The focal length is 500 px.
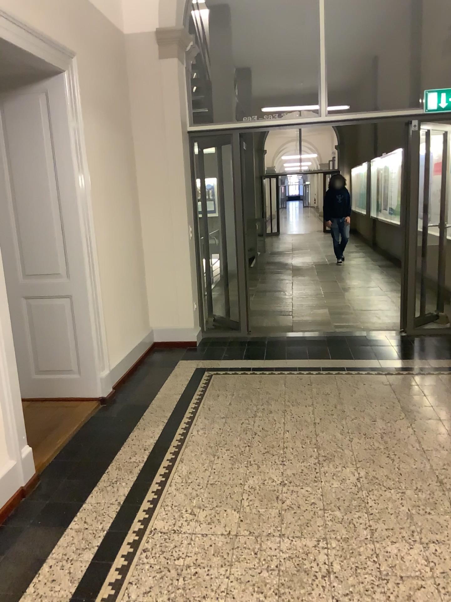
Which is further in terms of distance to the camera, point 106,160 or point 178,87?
point 178,87

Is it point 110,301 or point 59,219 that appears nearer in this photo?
point 59,219

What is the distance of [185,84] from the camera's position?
475 centimetres

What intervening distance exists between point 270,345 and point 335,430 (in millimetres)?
1774

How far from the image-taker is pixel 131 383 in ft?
13.6

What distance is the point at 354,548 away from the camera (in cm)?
213

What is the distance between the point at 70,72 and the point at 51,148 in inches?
20.1

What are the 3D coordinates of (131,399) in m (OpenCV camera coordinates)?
(-0.71, 0.80, 3.80)

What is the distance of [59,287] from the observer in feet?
11.9

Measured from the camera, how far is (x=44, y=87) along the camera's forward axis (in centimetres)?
336

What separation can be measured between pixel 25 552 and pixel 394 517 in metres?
1.67

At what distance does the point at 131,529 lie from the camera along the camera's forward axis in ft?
7.60

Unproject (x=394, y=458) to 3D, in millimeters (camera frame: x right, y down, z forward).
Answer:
(958, 923, 2811)

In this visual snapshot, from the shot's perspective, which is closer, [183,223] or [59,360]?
[59,360]

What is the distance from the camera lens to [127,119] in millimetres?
4676

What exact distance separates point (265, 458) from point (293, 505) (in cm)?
47

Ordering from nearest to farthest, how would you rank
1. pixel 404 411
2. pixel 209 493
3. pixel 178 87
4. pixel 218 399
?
pixel 209 493 → pixel 404 411 → pixel 218 399 → pixel 178 87

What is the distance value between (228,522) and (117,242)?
106 inches

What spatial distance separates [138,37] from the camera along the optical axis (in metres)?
4.58

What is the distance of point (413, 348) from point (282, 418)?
1.85m

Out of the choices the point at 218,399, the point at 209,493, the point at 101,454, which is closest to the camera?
the point at 209,493

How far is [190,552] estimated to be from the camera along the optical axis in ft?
7.08

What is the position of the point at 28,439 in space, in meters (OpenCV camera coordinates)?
(-1.23, 0.91, 3.13)
